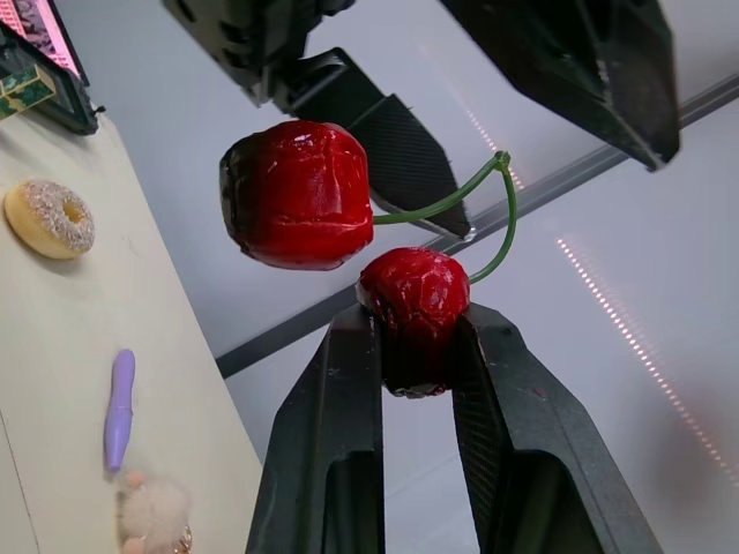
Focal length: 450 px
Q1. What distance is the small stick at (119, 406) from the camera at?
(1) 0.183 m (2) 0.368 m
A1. (2) 0.368 m

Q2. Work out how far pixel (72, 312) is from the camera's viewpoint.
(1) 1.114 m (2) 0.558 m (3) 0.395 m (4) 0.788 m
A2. (3) 0.395 m

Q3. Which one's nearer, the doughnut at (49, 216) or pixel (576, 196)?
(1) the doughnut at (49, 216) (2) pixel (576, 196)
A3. (1) the doughnut at (49, 216)

